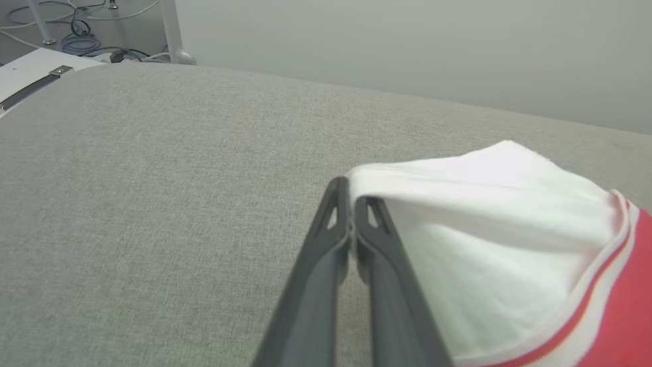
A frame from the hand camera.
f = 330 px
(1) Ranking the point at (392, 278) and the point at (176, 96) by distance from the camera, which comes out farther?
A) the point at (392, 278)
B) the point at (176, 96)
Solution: B
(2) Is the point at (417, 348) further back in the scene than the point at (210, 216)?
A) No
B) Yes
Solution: A
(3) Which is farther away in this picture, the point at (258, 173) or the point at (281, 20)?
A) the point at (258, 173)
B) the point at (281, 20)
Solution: B
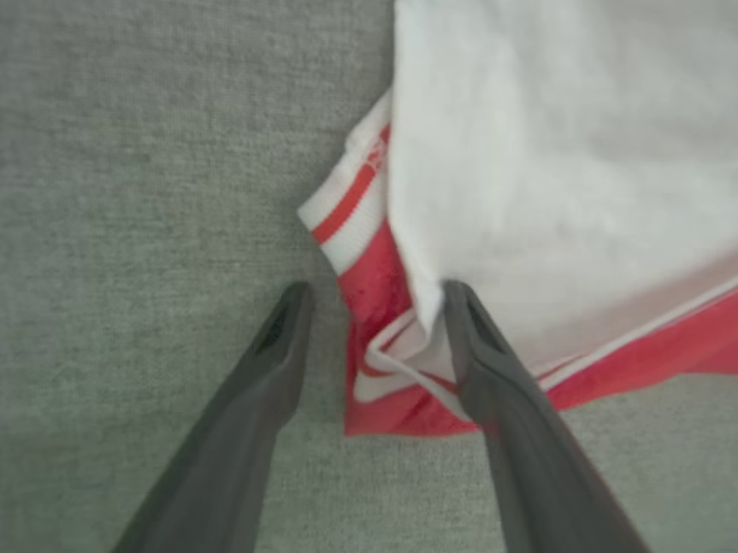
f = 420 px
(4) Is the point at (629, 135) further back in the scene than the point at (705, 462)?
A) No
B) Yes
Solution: A
